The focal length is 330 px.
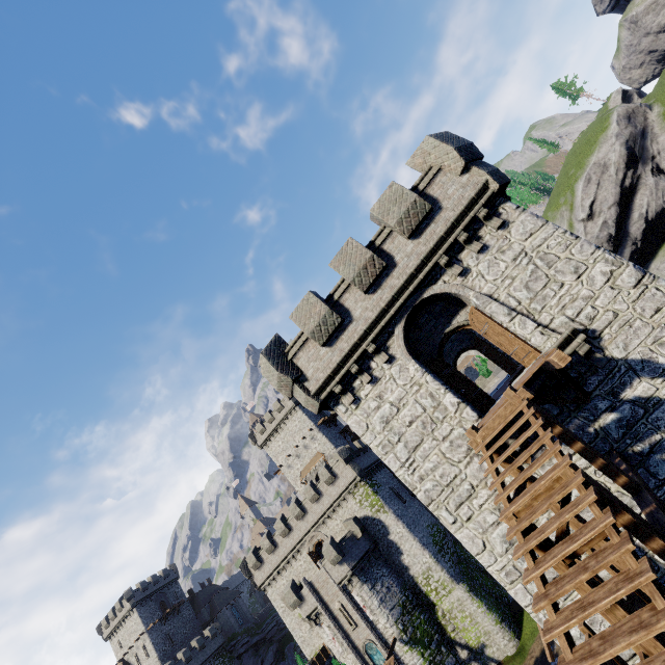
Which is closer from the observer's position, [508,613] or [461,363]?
[508,613]

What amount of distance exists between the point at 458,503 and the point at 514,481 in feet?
15.3

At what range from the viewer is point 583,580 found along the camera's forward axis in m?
4.60

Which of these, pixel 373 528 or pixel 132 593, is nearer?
pixel 373 528

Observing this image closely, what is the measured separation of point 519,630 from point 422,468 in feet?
107

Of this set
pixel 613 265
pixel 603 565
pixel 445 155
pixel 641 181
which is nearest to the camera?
pixel 603 565

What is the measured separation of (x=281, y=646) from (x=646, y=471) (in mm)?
82071

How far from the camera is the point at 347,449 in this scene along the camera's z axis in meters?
39.7

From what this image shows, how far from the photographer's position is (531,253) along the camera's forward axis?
427 inches

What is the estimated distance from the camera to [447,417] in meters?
11.1

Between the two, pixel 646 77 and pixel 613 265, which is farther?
pixel 646 77

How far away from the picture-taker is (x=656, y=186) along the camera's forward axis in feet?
173

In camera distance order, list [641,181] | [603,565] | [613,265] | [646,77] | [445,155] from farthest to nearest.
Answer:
[646,77]
[641,181]
[445,155]
[613,265]
[603,565]

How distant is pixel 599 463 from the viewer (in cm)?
710

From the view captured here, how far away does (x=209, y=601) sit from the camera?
228 ft

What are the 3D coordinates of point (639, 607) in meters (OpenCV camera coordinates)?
(6.95, 6.22, 7.52)

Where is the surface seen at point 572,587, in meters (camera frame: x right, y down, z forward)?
(3.37, 3.59, 4.68)

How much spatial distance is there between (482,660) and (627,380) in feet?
118

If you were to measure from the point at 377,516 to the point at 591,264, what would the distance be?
35471 mm

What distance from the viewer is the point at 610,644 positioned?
13.1 ft

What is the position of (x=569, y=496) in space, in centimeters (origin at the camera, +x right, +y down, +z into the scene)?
(418, 288, 586)

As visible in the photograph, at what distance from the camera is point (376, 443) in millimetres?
11945

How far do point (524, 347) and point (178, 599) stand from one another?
88191 mm
